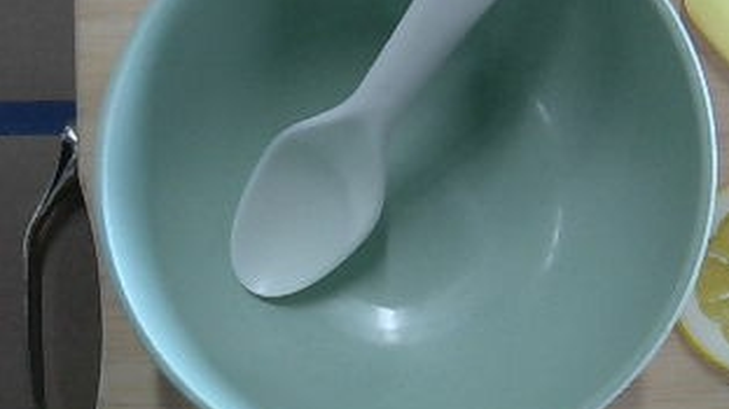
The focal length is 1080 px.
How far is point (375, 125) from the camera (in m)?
0.258
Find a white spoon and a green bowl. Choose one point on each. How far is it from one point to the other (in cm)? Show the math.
White spoon: pixel (314, 192), depth ≈ 27.6 cm
Green bowl: pixel (517, 286), depth ≈ 27.8 cm
Offset across the image ≈ 5.7 cm
Depth offset = 27.8 - 27.6 = 0.2 cm
Straight-line distance = √(offset across the image² + depth offset²) = √(5.7² + 0.2²) = 5.7 cm
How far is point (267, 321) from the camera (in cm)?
28.2
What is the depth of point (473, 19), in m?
0.241
